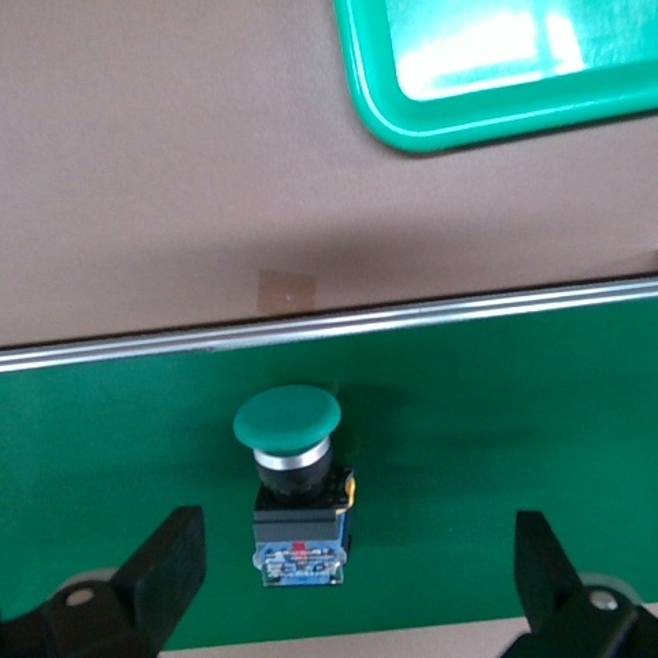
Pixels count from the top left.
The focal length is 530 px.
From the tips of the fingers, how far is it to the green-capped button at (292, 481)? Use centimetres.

4

